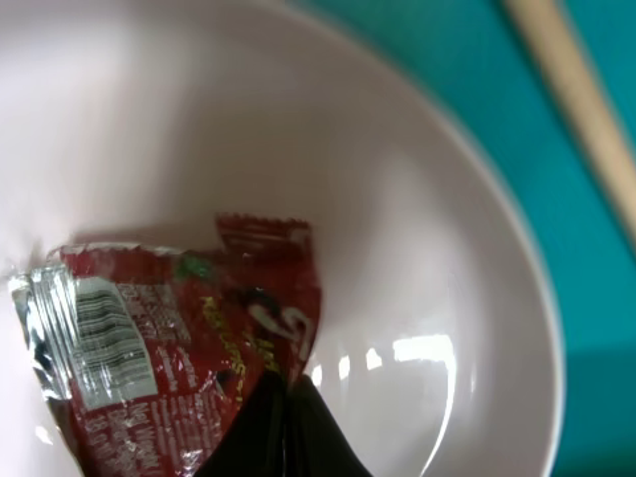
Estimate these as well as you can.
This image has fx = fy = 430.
**Can you estimate how far the point at [256, 60] is from the point at [221, 343] in cm? Format: JSON**
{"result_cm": 6.4}

**Point to the small red crinkled snack wrapper, then give the depth in cm. Format: JSON**
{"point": [166, 330], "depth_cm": 10.0}

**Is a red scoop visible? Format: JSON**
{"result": false}

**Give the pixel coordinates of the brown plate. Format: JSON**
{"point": null}

**Locate a large white round plate and estimate the distance from the camera (cm). Format: JSON**
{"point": [418, 239], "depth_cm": 9.7}

